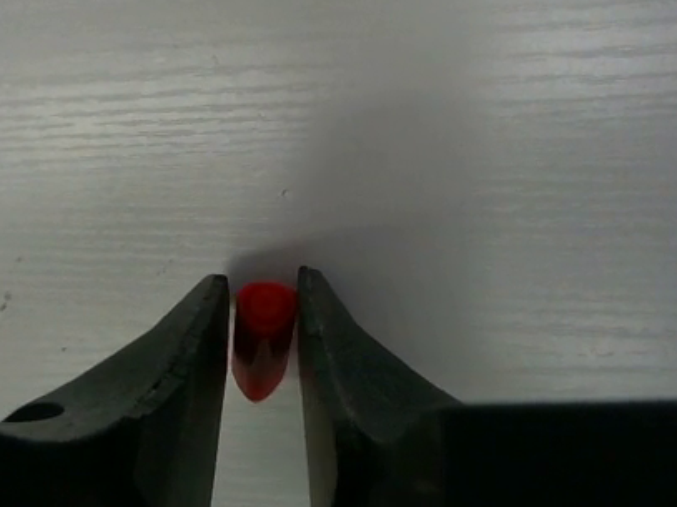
Query: Which is closest to the camera between the point at <213, 381> and the point at <531, 105>?
Result: the point at <213, 381>
Query: depth of the point at <468, 316>
(Unit: centimeters)
Result: 15.1 cm
Query: Camera distance of the point at <235, 449> (centimeters)?
Result: 16.7 cm
Query: Which is further off, the point at <27, 501> or the point at <584, 270>?
Result: the point at <584, 270>
